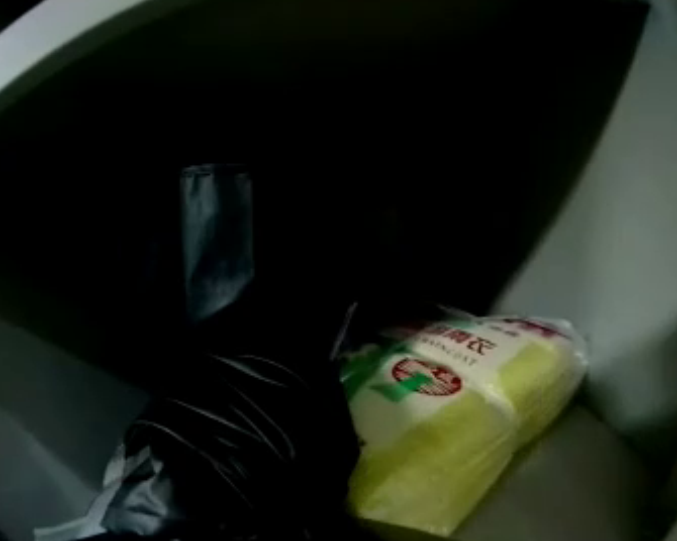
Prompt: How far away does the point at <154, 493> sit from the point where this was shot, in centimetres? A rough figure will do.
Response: 6 cm

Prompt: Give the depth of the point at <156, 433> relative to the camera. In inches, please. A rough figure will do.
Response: 3 in

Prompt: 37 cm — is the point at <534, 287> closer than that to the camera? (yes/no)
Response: yes

